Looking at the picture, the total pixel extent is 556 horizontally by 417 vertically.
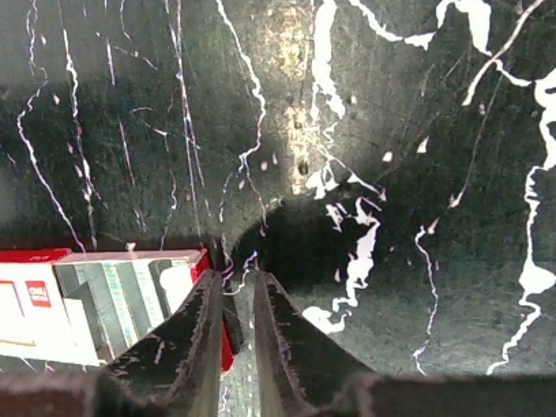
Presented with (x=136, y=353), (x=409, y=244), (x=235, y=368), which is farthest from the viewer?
(x=235, y=368)

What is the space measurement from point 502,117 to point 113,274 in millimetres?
116

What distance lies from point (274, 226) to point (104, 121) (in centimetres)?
5.9

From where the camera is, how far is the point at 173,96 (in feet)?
0.466

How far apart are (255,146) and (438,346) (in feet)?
0.228

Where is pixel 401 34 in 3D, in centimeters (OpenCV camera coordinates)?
(2.6, -3.7, 11.6)

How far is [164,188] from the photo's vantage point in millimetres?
154

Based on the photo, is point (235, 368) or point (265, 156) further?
point (235, 368)

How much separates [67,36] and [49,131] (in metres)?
0.031

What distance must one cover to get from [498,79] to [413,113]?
0.018 meters

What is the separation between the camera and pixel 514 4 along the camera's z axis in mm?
106

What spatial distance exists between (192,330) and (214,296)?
25 mm

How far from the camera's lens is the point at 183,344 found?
9.2 centimetres

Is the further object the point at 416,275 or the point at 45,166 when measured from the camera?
the point at 45,166

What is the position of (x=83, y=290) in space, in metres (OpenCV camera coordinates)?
(-0.063, 0.027, 0.168)

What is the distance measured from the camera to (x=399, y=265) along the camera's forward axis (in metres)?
0.135

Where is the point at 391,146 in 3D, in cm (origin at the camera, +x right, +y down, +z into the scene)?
(2.6, -1.4, 12.5)

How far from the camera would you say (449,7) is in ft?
0.363

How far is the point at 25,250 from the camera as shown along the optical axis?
0.187m

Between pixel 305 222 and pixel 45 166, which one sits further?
pixel 45 166

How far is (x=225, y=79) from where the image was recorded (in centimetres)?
13.5

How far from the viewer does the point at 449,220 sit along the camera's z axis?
0.126 metres

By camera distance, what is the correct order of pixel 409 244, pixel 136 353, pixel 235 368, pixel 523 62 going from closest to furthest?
1. pixel 136 353
2. pixel 523 62
3. pixel 409 244
4. pixel 235 368
